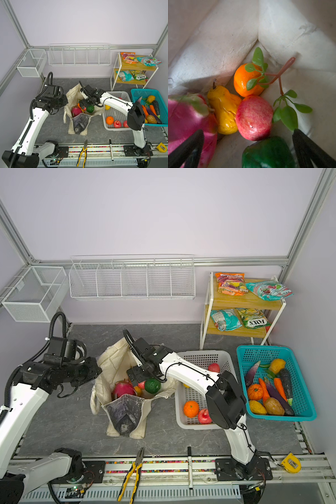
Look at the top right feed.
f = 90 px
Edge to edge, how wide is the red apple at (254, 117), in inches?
approximately 2.0in

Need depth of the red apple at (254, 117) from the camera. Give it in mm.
approximately 125mm

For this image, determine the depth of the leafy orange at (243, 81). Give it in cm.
approximately 16.0cm

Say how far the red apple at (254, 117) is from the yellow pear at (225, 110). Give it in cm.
approximately 5.1cm

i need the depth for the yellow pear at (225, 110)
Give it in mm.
approximately 152mm

